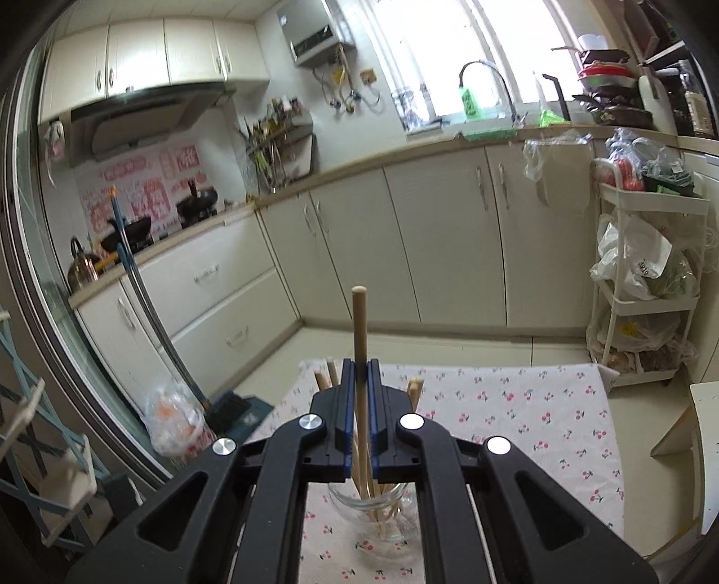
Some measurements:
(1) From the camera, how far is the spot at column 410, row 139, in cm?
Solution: 128.5 centimeters
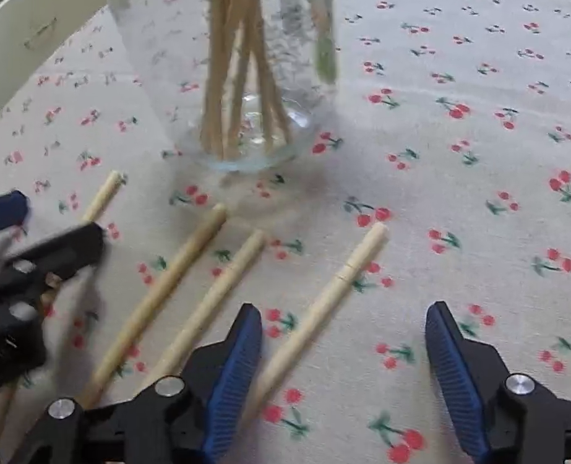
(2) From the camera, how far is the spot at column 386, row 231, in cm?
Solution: 14.4 centimeters
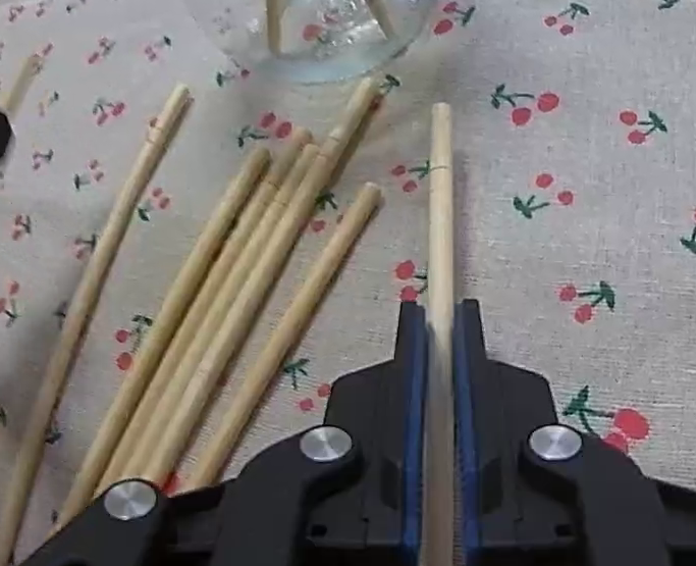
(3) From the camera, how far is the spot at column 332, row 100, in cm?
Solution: 18.4 centimeters
